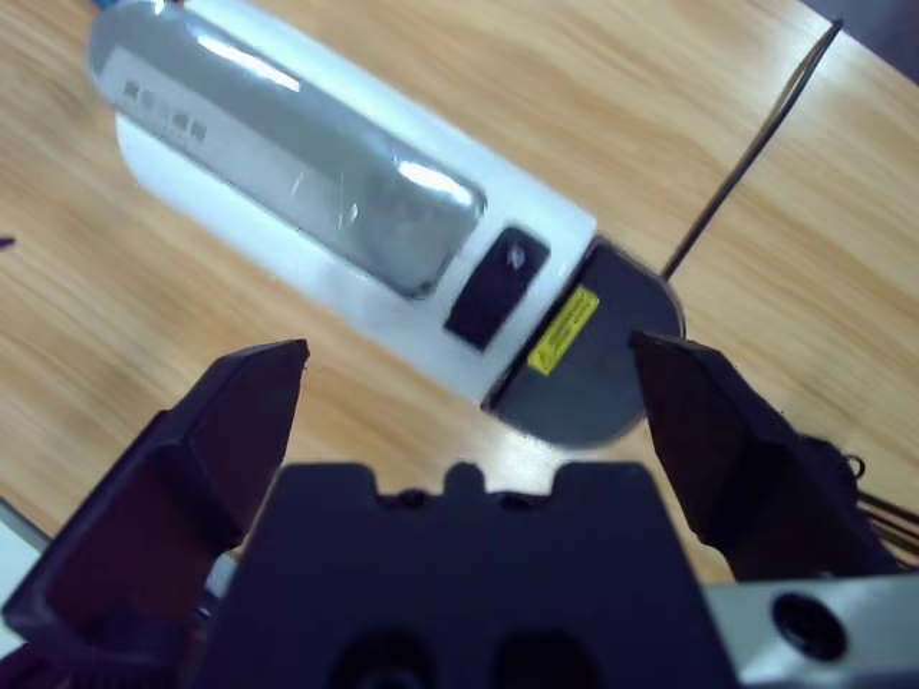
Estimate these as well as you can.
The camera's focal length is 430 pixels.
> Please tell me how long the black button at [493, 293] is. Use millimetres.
44
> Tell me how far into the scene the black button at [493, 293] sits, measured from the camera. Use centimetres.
15.7
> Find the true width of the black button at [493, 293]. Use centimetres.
2.0
